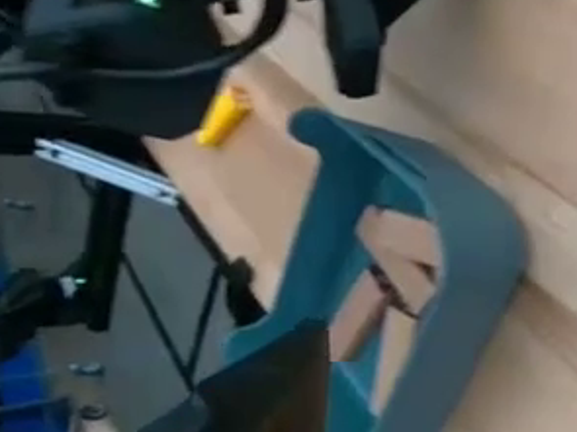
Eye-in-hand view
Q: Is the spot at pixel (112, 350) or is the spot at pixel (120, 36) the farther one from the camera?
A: The spot at pixel (112, 350).
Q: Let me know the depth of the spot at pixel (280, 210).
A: 51.4 cm.
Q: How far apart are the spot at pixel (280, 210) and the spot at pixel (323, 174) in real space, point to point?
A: 13.7 cm.
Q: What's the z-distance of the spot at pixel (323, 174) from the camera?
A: 38.1 cm.
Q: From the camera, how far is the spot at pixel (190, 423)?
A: 7.1 cm.
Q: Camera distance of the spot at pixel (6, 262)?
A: 464.7 cm.
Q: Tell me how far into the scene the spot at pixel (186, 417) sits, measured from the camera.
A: 7.3 cm.
